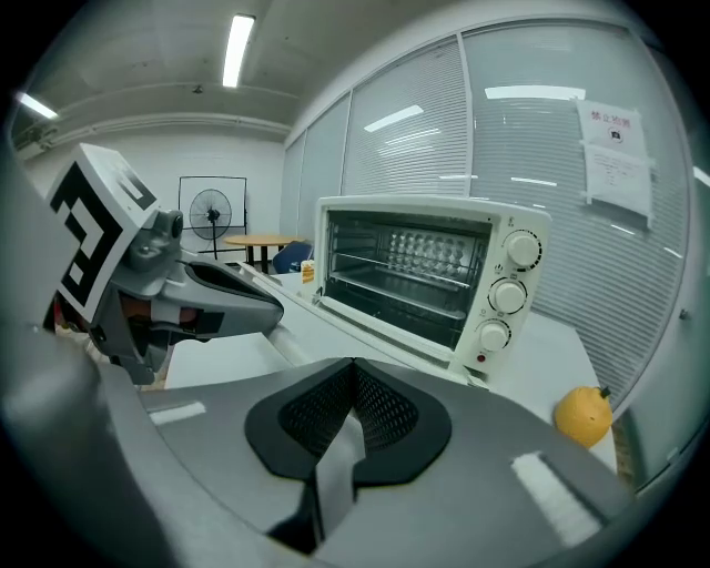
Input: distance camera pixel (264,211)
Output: 284 cm
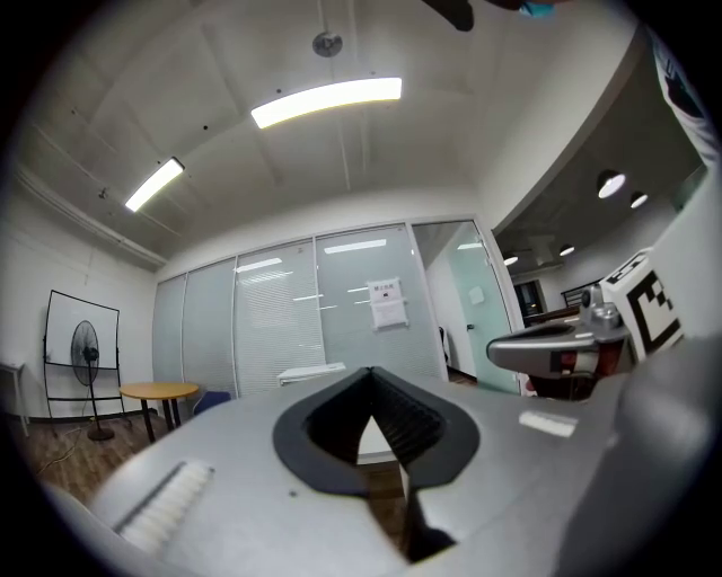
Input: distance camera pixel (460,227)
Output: 193 cm
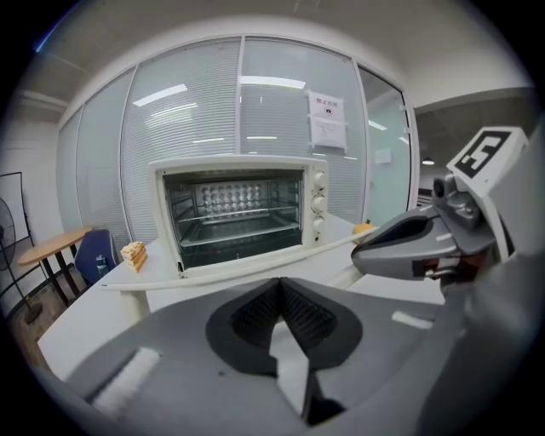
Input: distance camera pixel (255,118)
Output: 75 cm
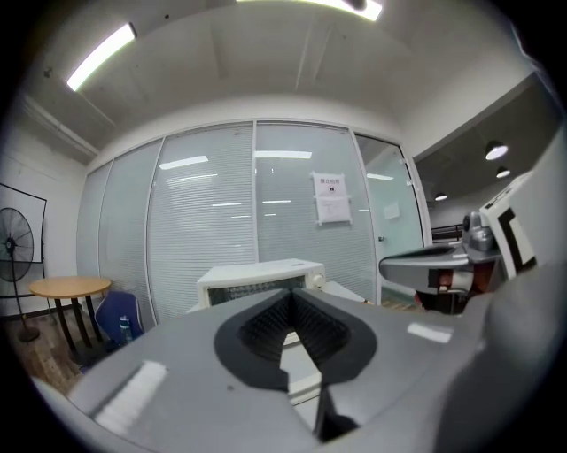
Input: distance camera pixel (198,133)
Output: 111 cm
